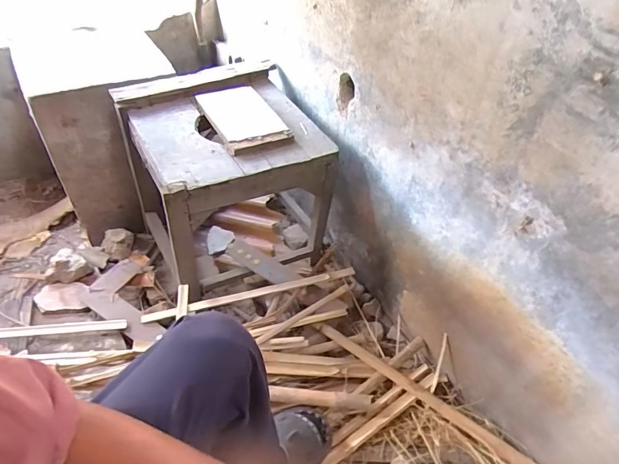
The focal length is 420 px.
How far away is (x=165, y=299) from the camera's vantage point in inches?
44.09

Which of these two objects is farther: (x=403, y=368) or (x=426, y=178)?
(x=403, y=368)

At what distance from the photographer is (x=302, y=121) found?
106.5cm

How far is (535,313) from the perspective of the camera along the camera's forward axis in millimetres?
747

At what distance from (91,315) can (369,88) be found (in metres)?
0.88

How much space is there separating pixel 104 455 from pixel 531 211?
671mm

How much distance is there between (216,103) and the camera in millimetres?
1113

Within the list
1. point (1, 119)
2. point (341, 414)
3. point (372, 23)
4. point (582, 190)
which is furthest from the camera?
point (1, 119)

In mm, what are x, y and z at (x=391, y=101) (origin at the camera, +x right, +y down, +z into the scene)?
(168, -268, 862)

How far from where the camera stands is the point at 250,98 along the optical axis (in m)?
1.12

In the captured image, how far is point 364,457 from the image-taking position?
0.90m

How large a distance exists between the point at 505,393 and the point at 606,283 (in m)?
0.38

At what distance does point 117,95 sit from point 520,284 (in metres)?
1.00

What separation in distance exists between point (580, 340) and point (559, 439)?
0.26m

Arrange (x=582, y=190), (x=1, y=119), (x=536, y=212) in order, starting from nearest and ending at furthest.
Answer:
(x=582, y=190) → (x=536, y=212) → (x=1, y=119)

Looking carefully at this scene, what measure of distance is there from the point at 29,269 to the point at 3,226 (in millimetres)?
211

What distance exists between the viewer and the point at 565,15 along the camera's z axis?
0.55m

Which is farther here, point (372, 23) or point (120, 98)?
point (120, 98)

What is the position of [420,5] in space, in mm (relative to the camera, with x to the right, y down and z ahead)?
(193, -393, 730)

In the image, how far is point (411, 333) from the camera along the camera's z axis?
3.623 ft

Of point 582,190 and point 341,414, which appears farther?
point 341,414

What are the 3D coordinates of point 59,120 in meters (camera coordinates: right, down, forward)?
(-0.617, -0.276, 1.039)

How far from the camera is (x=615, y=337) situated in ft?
2.10
